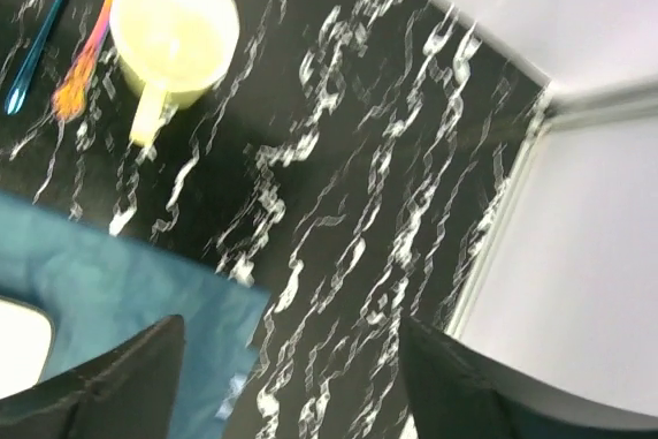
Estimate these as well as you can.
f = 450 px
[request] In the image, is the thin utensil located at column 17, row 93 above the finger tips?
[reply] yes
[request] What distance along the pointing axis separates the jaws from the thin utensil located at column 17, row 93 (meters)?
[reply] about 0.269 m
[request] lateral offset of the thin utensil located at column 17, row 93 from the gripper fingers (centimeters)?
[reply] 22.8 cm left
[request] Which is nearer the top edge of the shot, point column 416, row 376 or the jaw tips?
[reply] the jaw tips
